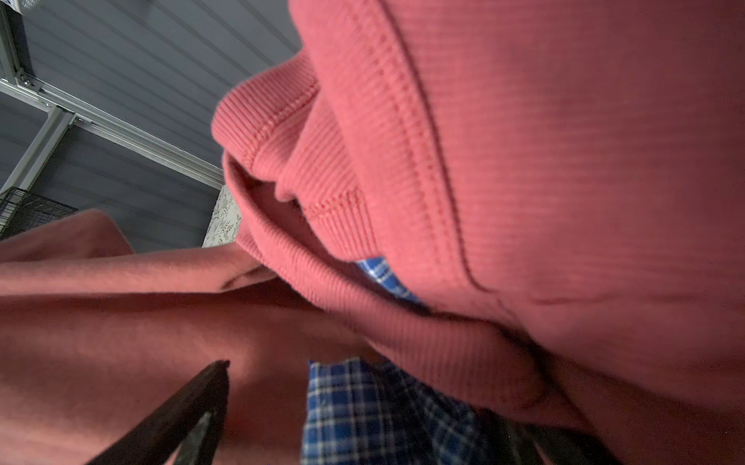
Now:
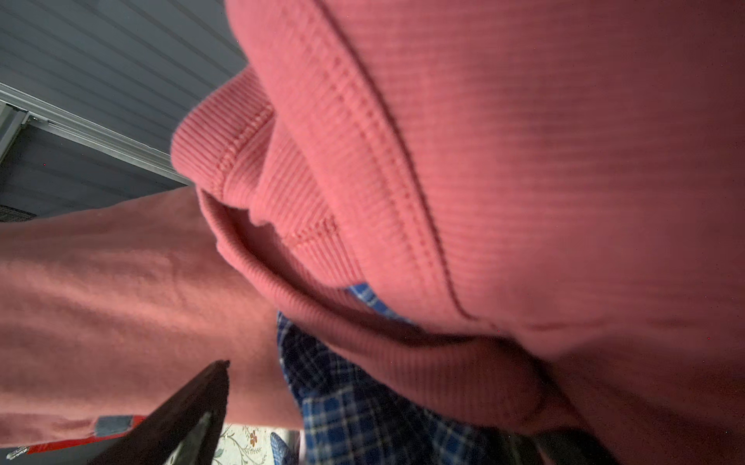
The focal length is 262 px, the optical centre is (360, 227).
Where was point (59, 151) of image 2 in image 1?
[100, 151]
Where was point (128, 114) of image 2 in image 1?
[164, 119]
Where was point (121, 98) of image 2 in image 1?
[159, 104]
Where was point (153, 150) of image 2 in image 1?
[184, 153]
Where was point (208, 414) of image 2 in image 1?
on the gripper
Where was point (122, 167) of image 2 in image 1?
[155, 168]
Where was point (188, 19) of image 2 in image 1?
[226, 33]
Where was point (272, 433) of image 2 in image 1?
hidden
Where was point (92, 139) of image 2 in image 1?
[130, 140]
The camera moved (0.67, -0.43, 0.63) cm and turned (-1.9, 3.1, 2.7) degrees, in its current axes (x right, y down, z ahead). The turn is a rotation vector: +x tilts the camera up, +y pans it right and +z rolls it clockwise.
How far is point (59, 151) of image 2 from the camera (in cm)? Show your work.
Same point in image 1: (100, 151)
Lens distortion: small
With the camera's turn undone = (100, 151) rotated by (1.9, -3.1, -2.7) degrees = (64, 150)
Shift in x = 64 - 59 = 5 px, too small to triangulate
Depth by eye ≈ 61.9 cm
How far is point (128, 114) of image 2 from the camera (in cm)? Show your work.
Same point in image 1: (164, 119)
Lens distortion: small
With the camera's turn undone = (164, 119) rotated by (1.9, -3.1, -2.7) degrees = (132, 114)
Shift in x = 132 - 128 = 4 px, too small to triangulate
Depth by eye ≈ 60.4 cm
